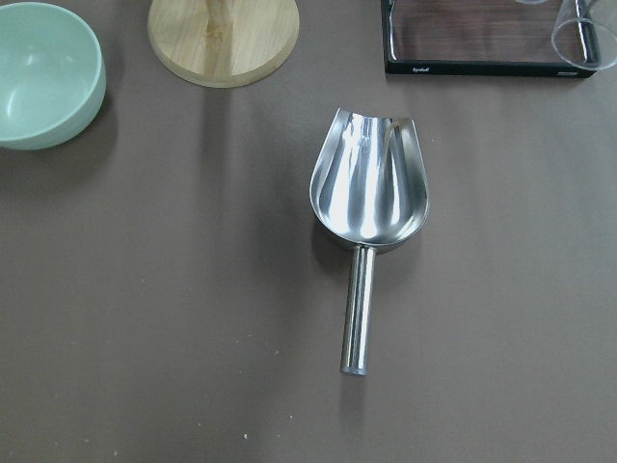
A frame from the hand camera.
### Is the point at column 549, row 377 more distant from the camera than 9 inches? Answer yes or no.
Yes

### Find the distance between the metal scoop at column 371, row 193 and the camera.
Its depth is about 14.7 inches.

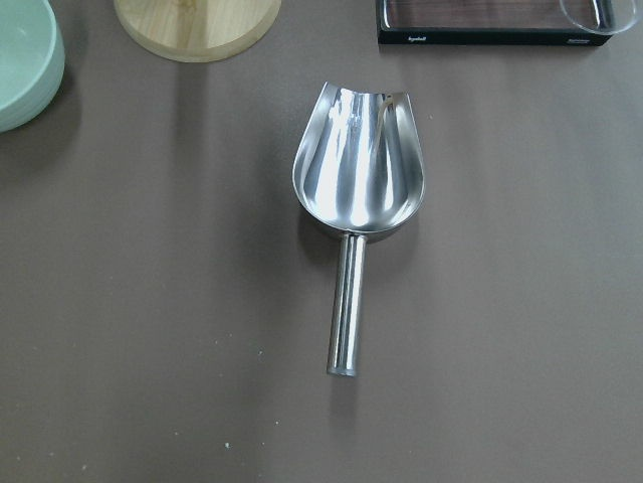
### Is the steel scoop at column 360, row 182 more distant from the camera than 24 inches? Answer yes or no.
No

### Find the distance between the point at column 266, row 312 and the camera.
Its depth is about 13.6 inches.

